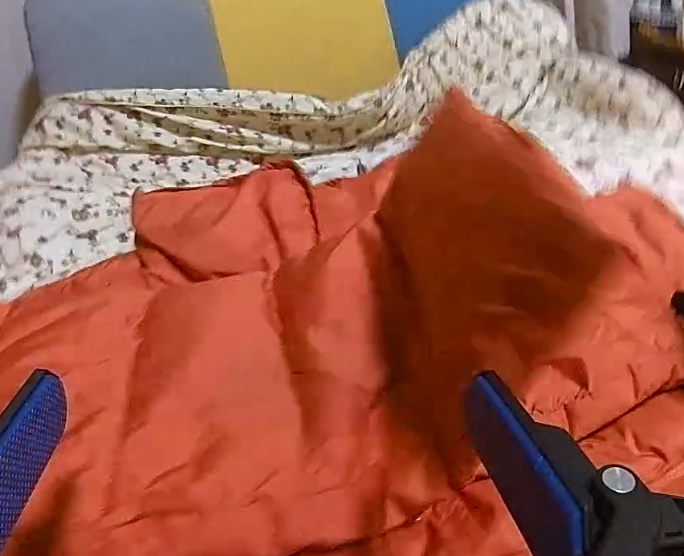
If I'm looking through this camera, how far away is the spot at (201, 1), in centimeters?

About 85.8 cm

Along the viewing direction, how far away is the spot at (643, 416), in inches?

About 7.6 in

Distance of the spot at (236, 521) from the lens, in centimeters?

About 17.0 cm

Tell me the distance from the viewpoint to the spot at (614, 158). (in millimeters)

About 515 mm

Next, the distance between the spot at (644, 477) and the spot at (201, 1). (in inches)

About 40.2 in

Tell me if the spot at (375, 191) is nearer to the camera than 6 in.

Nope

